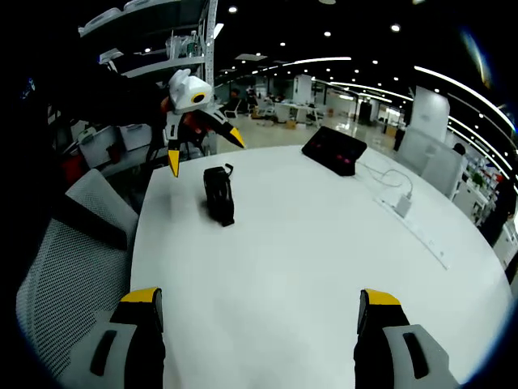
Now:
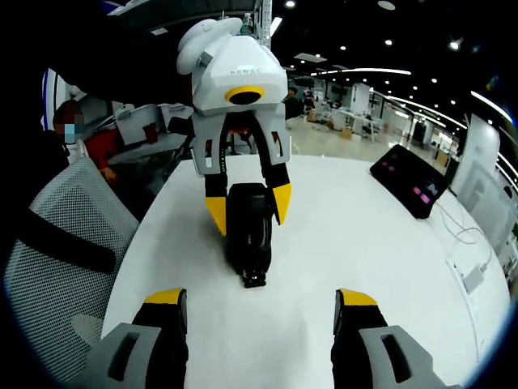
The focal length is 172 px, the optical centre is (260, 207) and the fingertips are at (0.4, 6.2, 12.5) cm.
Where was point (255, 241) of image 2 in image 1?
[223, 193]
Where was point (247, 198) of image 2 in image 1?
[214, 173]
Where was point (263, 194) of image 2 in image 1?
[223, 170]
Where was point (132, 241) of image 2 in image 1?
[136, 235]
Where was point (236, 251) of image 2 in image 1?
[216, 205]
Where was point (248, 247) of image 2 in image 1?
[220, 199]
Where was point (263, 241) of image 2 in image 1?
[227, 195]
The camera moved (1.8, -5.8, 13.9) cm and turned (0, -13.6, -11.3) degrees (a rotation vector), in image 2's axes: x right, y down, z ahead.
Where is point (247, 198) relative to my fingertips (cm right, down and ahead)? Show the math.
Match in image 1: (214, 173)
Lens distortion: small
Without the rotation = (214, 173) rotated by (0, 13.6, 11.3) degrees = (263, 170)
Disparity in y = 170 - 198 = -28 px
Pixels from centre = 170 - 207 = -37 px
Depth = (focal length * move down - pixels from centre * move ahead) / disparity = (172 * (-5.8) - (-37) * 13.9) / (-28) = (-997.6 - (-514.3)) / (-28) = -483.3 / (-28) = 17.3 cm
Right of the camera = (x - centre x) * depth / focal length = (247 - 260) * 17.3 / 172 = -1.3 cm
Down from the camera = (y - centre y) * depth / focal length = (198 - 207) * 17.3 / 172 = -0.9 cm
Offset = (right, down, depth) - fingertips = (-1.3, -0.9, 17.3) - (0.4, 6.2, 12.5) = (-1.7, -7.1, 4.8) cm
Is that point where the fingertips would close? no
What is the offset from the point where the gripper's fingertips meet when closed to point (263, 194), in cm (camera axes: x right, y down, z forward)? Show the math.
Match in image 1: (223, 170)
Lens distortion: small
Without the rotation = (223, 170) rotated by (0, 13.6, 11.3) degrees = (272, 168)
Disparity in y = 168 - 194 = -26 px
Pixels from centre = 168 - 207 = -39 px
Depth = (focal length * move down - pixels from centre * move ahead) / disparity = (172 * (-5.8) - (-39) * 13.9) / (-26) = (-997.6 - (-542.1)) / (-26) = -455.5 / (-26) = 17.5 cm
Right of the camera = (x - centre x) * depth / focal length = (263 - 260) * 17.5 / 172 = 0.3 cm
Down from the camera = (y - centre y) * depth / focal length = (194 - 207) * 17.5 / 172 = -1.3 cm
Offset = (right, down, depth) - fingertips = (0.3, -1.3, 17.5) - (0.4, 6.2, 12.5) = (-0.1, -7.5, 5.0) cm
Is that point where the fingertips would close? no
